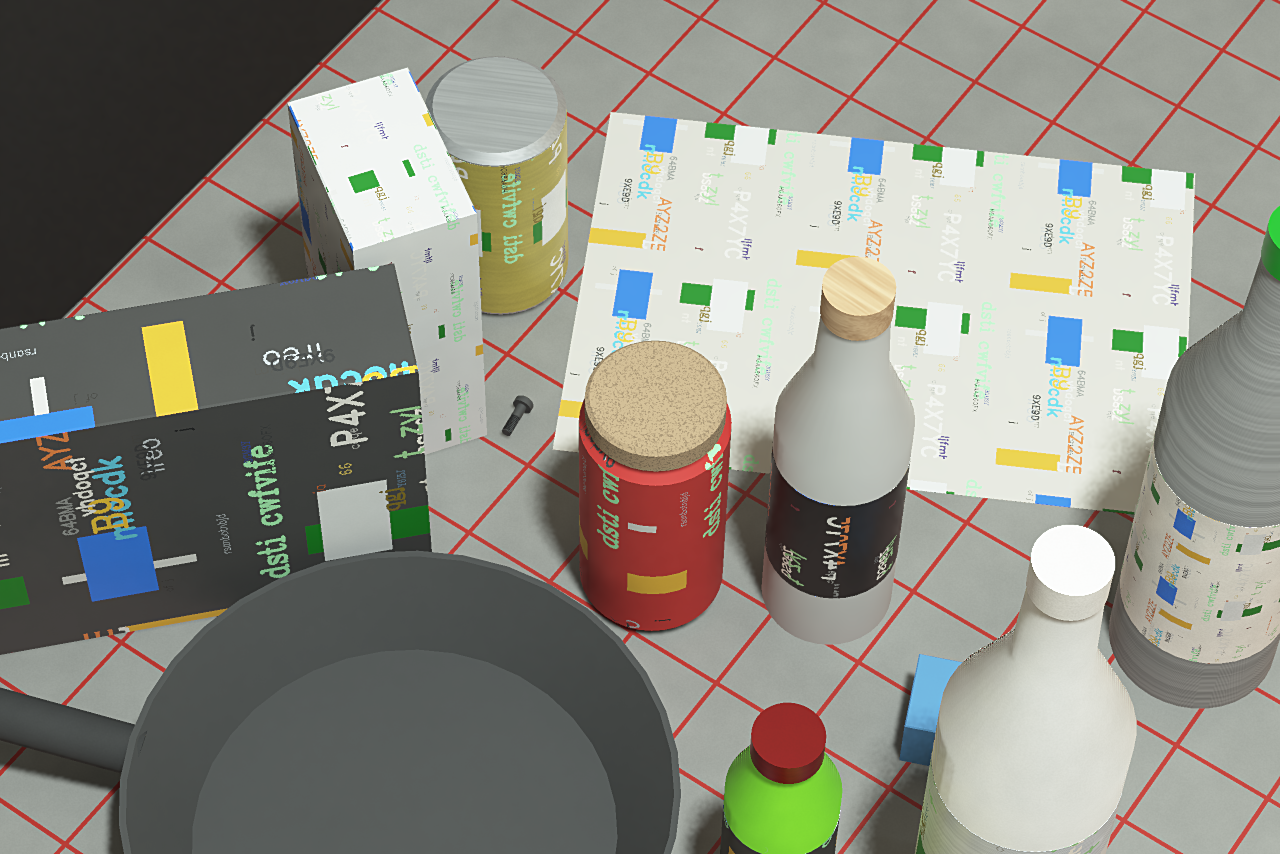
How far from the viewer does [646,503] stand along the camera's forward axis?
1.433m

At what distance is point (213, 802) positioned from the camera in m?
1.468

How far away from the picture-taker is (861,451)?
140.2 cm

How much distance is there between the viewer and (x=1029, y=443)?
1587 mm

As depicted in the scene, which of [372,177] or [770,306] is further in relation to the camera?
[770,306]

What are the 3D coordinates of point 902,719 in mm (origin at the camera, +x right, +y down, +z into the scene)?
(118, 131, 1500)

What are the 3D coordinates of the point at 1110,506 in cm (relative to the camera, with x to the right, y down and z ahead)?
(22.1, 3.7, 156.7)

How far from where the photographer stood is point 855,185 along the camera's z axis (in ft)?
5.496

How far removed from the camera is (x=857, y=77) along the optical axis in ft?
5.630

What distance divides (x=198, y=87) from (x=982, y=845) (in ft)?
2.758

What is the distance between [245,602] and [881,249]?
1.245ft

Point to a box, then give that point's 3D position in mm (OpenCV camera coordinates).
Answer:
(403, 219), at (-102, -90, 1443)

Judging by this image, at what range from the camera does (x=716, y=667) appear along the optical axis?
151.5 cm

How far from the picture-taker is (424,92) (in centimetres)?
170.7

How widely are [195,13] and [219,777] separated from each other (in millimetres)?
586

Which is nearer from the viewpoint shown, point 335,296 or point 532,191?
point 335,296

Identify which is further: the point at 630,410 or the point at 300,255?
the point at 300,255

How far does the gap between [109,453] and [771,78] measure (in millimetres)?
465
